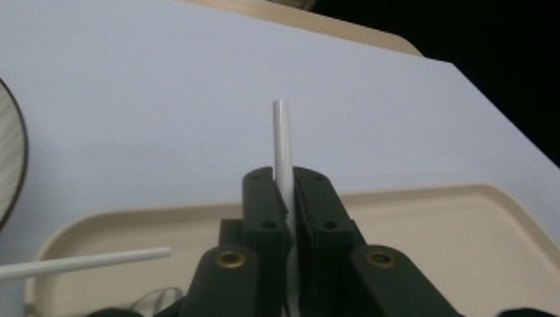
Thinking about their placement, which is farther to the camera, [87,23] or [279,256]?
[87,23]

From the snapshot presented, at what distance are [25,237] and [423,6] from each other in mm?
1422

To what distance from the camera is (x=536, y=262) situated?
0.322 meters

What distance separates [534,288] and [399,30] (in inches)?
49.58

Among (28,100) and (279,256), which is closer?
(279,256)

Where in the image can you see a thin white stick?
(280,145)

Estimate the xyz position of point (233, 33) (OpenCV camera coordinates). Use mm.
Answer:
(-44, -116, 356)

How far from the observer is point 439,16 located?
1.275 m

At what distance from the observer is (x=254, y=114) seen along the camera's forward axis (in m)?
0.284

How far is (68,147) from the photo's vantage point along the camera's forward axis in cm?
18.8

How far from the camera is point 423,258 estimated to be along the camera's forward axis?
0.256m

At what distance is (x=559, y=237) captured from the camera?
0.374m

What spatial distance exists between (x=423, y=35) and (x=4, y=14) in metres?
1.305

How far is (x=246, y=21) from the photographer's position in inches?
15.17

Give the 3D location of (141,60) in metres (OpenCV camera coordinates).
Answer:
(-0.099, -0.070, 0.265)

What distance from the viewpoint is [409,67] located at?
0.517 m

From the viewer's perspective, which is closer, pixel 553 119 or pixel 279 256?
pixel 279 256

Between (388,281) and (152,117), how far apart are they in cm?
20.0
